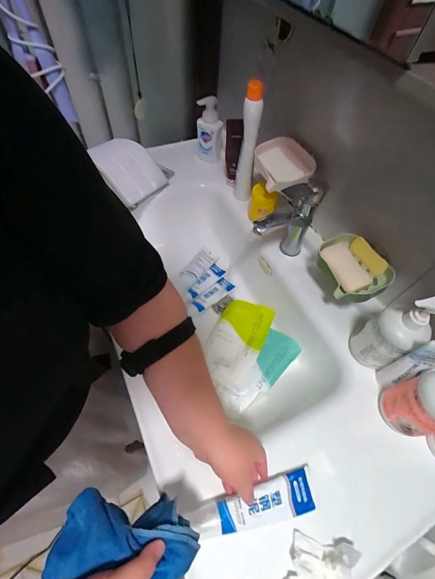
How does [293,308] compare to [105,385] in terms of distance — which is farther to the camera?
[293,308]

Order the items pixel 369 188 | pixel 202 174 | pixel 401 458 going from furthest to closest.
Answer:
pixel 202 174
pixel 369 188
pixel 401 458

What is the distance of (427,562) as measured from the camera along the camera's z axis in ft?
1.699

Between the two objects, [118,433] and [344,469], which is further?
[118,433]

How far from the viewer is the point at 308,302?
599 mm

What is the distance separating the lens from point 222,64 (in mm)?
717

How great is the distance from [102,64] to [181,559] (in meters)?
0.968

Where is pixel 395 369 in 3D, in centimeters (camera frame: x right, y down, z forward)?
(30.4, 13.7, 46.8)

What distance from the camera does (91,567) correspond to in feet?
0.811

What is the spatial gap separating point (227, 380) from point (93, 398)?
258 mm

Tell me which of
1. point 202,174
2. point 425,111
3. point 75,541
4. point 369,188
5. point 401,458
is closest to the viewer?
point 75,541

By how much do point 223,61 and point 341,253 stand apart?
59.8 centimetres

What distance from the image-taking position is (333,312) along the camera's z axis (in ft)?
1.882

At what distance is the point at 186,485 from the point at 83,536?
0.153 meters

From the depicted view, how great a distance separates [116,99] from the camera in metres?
0.738

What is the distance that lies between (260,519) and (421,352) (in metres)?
0.314

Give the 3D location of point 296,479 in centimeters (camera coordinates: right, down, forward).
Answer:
(11.4, 27.3, 39.4)

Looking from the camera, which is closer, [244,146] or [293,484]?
[293,484]

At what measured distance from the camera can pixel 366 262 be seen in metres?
0.526

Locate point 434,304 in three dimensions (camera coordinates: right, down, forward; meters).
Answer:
(0.285, 0.020, 0.359)

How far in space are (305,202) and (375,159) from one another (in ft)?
0.422

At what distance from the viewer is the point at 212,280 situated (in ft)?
2.407

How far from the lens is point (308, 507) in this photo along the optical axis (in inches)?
14.92
